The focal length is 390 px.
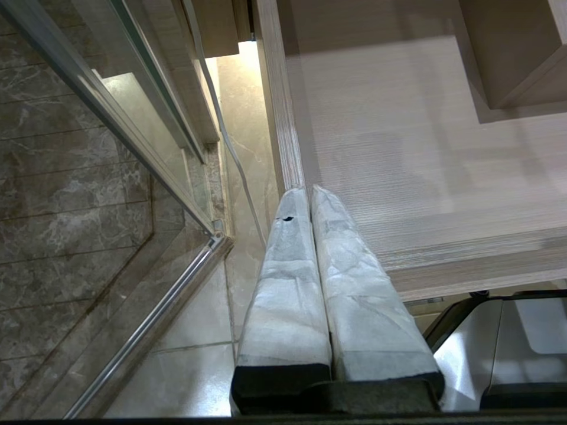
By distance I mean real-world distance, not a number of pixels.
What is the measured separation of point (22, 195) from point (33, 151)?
0.244 ft

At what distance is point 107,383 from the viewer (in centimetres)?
50.6

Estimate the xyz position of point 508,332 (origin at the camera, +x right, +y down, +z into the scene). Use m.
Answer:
(0.213, 0.115, 0.372)

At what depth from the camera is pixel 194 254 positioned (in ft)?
1.84

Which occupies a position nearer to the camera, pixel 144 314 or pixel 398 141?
pixel 398 141

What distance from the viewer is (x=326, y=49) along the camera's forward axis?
0.44 meters

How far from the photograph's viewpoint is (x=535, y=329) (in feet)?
1.23

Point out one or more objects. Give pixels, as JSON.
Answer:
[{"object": "white cable", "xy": [225, 136]}]

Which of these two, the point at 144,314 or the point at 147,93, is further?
the point at 144,314

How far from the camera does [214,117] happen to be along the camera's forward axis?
0.56 meters

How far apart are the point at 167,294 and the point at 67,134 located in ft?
1.05

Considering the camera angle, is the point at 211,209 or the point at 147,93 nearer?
the point at 147,93

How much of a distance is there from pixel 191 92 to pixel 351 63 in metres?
0.20

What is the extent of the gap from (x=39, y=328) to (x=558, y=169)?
672mm

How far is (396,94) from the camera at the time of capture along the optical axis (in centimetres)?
42.5

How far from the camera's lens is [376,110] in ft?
1.38

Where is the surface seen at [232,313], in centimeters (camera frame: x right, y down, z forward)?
(-8.0, 15.2, 57.2)

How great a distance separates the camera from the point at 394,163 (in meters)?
0.40
